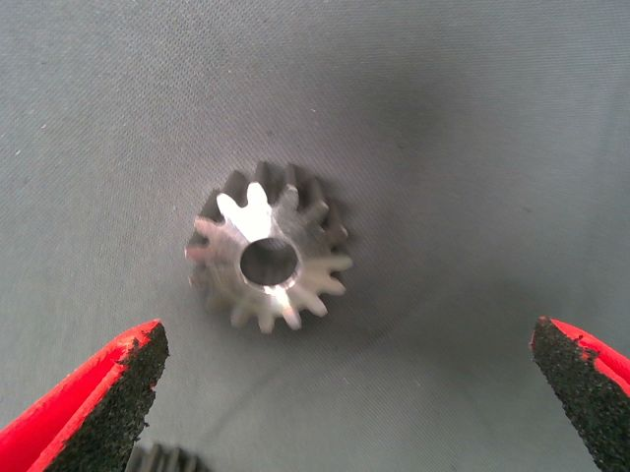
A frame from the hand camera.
1. What's the depth to the dark mat at 472,118 in meters?
Approximately 0.113 meters
2. Is the separation between the spot at 372,211 and the camera under 0.06 meters? (Y/N)
N
3. how far away is the spot at 589,93 from the camera in this shot
(Unit: meters)
Approximately 0.113 meters
4. What's the extra depth of the spot at 354,447 beyond the spot at 240,23 in meters?
Approximately 0.066 meters
